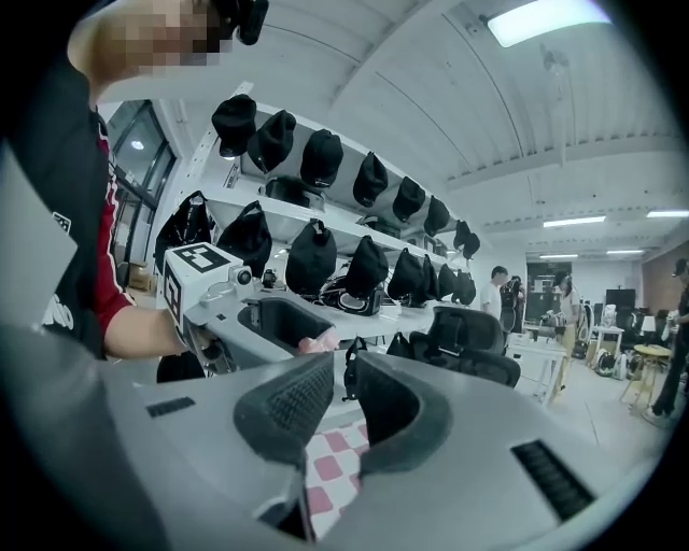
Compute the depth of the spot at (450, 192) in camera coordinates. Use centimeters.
208.0 centimeters from the camera.

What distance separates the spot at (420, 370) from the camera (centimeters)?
7.7 centimeters.

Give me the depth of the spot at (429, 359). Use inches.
I'd estimate 25.1 inches.

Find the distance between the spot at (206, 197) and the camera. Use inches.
Roughly 14.6 inches.

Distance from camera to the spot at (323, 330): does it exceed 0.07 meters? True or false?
true

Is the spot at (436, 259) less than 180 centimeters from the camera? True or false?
true

